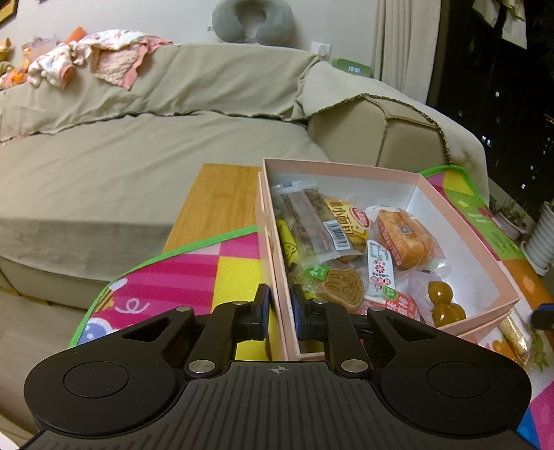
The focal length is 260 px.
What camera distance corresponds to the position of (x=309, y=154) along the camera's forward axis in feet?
2.072

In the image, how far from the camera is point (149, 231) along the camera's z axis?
1.328ft

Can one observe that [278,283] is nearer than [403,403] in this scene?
No

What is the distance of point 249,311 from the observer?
0.338ft

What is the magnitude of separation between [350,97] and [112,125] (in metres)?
0.733

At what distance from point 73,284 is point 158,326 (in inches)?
24.32

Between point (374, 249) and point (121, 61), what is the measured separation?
99.9 centimetres

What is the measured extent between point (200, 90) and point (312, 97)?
16.14 inches

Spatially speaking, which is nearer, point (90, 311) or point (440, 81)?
point (90, 311)

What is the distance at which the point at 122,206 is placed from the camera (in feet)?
1.345

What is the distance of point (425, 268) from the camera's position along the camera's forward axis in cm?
21.6

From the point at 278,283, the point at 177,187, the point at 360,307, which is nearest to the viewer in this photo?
the point at 278,283

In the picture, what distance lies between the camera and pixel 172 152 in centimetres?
53.9

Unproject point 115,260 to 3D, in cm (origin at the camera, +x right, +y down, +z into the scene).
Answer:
(-32.2, 6.4, 44.0)

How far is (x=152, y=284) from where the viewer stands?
18.9cm

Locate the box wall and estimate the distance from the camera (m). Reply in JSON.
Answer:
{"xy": [282, 294], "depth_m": 0.123}

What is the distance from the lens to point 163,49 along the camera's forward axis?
69.0 centimetres

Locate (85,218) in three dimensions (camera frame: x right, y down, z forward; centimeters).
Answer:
(-35.7, -1.8, 38.4)
